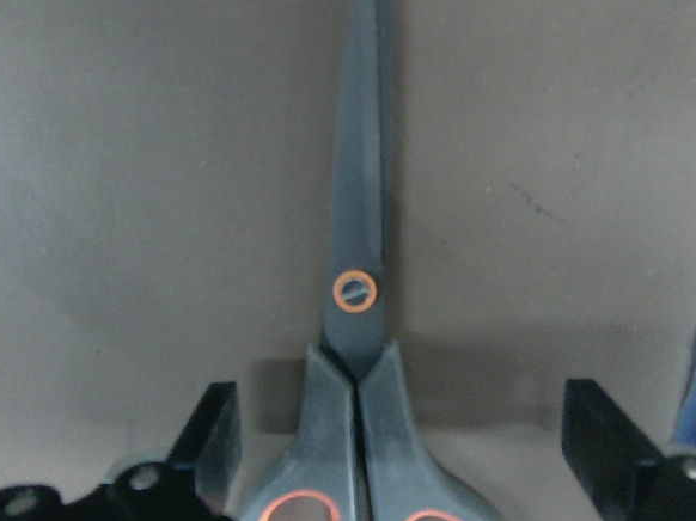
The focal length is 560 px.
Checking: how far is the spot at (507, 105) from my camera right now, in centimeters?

13.2 centimeters.

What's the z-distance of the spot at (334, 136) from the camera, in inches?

5.3 inches.

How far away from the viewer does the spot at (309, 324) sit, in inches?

5.7 inches.

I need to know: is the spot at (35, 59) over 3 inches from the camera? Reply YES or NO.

YES.

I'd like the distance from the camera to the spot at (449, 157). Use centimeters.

13.5 centimeters.

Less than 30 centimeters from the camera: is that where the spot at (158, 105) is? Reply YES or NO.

YES.

